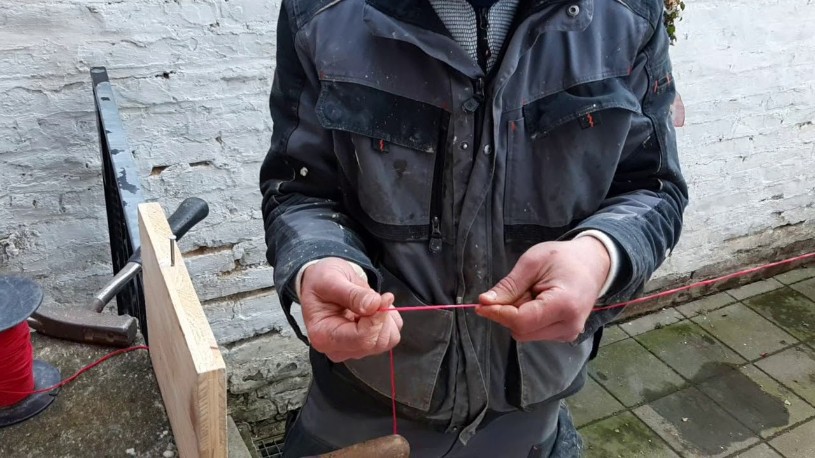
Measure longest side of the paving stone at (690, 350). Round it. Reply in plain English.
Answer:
The longest visible dimension of the paving stone at (690, 350) is 0.3 m.
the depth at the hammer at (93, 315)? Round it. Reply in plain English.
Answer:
The hammer at (93, 315) sits 1.5 m from the camera.
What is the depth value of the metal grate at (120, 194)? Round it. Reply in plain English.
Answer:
From where the picture was taken, the metal grate at (120, 194) is about 1.4 m away.
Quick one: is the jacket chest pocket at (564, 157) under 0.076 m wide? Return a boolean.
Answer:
false
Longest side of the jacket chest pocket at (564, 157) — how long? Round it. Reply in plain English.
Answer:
The true length of the jacket chest pocket at (564, 157), not its pixel size, is 0.2 m.
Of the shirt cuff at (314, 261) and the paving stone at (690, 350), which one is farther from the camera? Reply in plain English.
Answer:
Between the paving stone at (690, 350) and the shirt cuff at (314, 261), the one lying at greater depth is the paving stone.
